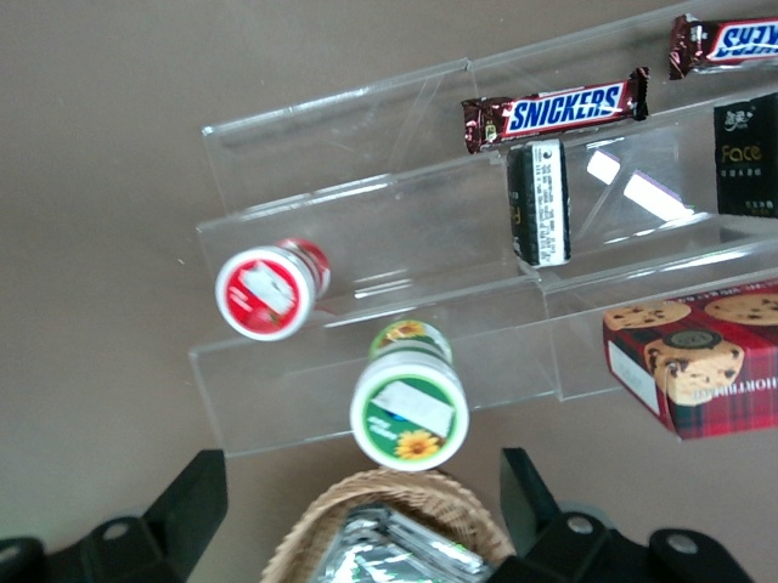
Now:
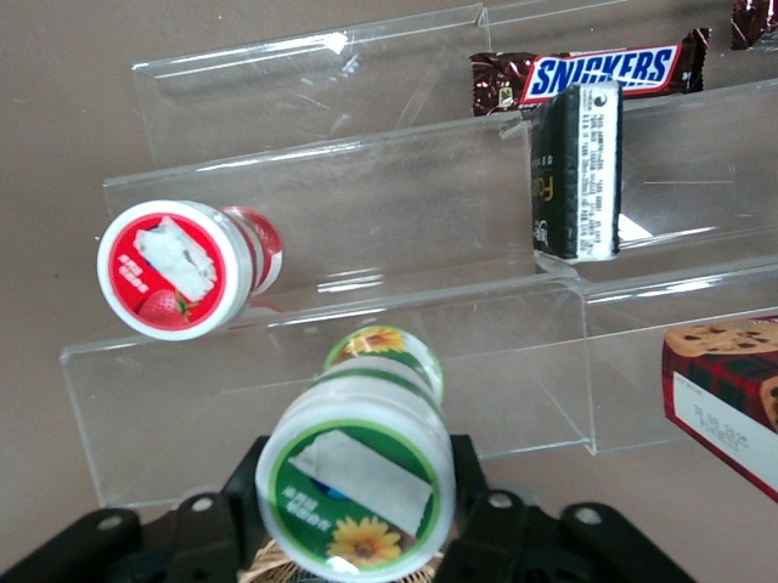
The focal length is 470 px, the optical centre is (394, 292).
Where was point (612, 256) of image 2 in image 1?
[565, 261]
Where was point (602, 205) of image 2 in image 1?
[554, 227]
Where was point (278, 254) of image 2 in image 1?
[327, 271]
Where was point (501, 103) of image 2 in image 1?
[487, 137]
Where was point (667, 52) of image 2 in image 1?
[616, 89]
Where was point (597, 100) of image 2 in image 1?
[545, 154]
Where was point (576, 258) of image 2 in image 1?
[539, 264]
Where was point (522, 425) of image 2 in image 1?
[508, 384]
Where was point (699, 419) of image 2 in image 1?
[622, 371]
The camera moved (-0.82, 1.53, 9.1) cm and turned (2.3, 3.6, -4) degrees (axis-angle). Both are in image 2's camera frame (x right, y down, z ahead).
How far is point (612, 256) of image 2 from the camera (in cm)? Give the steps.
Same point in image 1: (565, 261)
Lens distortion: small
Without the rotation = (565, 261) rotated by (-2.3, -3.6, 4) degrees = (533, 291)
Shift in x = 533 - 612 = -79 px
Pixels from centre = 533 - 394 = 139 px
Depth = (focal length * move right - pixels from centre * move ahead) / shift = (470 * (-0.82) - 139 * 9.1) / (-79) = (-385.4 - 1264.9) / (-79) = -1650.3 / (-79) = 20.9 cm
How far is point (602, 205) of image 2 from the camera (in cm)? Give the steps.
Same point in image 1: (554, 227)
Lens distortion: small
Without the rotation = (554, 227) rotated by (-2.3, -3.6, 4) degrees = (524, 257)
Shift in x = 524 - 602 = -78 px
Pixels from centre = 524 - 394 = 130 px
Depth = (focal length * move right - pixels from centre * move ahead) / shift = (470 * (-0.82) - 130 * 9.1) / (-78) = (-385.4 - 1183) / (-78) = -1568.4 / (-78) = 20.1 cm
